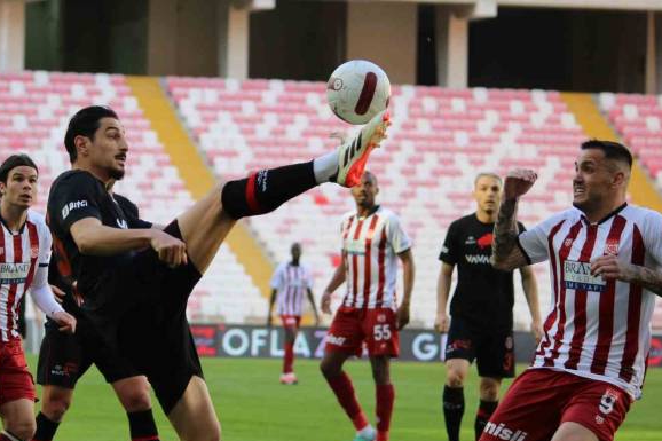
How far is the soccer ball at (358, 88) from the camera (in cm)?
1433.6
